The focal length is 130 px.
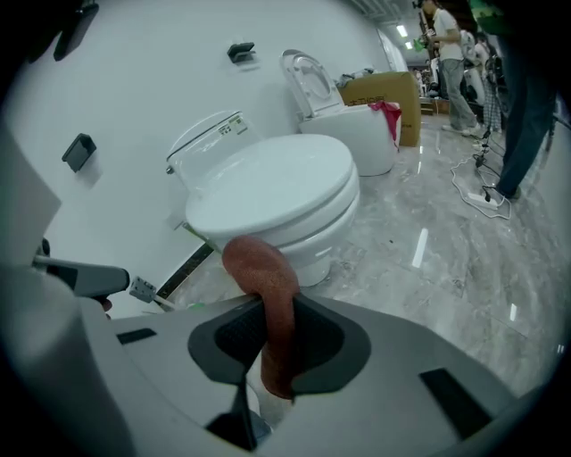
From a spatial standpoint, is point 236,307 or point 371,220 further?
point 371,220

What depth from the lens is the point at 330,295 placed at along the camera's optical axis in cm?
43.9

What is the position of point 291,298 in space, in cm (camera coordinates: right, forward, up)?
(0.5, 9.4, -5.3)

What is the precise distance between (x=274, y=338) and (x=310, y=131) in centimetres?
107.2

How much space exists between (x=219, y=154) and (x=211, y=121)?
0.147 m

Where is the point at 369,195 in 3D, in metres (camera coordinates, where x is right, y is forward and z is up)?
(0.477, 0.673, 0.184)

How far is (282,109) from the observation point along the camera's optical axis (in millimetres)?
831

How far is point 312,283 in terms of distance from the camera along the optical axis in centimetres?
47.9

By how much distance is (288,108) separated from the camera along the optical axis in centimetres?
85.2

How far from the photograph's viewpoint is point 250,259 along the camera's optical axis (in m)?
0.105

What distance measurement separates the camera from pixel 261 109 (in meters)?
0.755

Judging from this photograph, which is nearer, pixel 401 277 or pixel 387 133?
pixel 401 277

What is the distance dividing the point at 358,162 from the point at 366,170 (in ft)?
0.230

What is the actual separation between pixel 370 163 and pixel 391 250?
0.561m

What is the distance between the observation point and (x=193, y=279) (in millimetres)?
797

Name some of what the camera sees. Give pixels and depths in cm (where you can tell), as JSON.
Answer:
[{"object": "white toilet", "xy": [277, 186]}, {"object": "brown cloth", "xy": [261, 267], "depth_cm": 10.1}]

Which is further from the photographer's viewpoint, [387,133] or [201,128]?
[387,133]

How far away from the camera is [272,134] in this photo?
2.866ft
